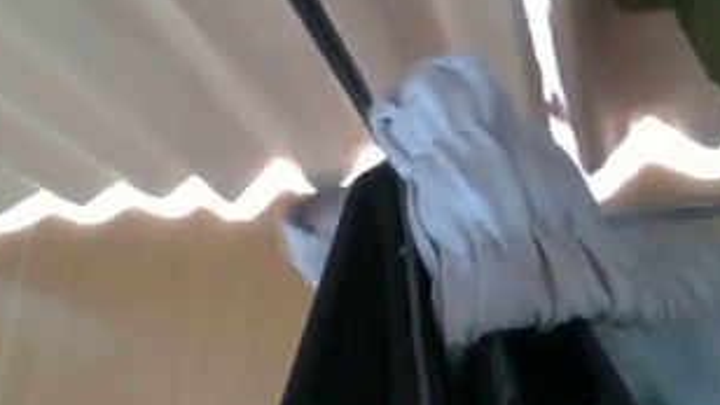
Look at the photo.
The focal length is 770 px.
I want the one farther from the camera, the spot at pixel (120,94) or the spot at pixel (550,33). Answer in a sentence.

I think the spot at pixel (120,94).

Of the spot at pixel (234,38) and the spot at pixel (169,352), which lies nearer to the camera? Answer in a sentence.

It looks like the spot at pixel (234,38) is nearer.

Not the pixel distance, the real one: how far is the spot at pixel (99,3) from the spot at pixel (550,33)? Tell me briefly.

Looks like 56.7 centimetres.

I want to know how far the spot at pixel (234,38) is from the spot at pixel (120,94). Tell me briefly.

Somewhere around 26.0 centimetres.

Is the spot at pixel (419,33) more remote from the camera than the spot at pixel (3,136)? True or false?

false

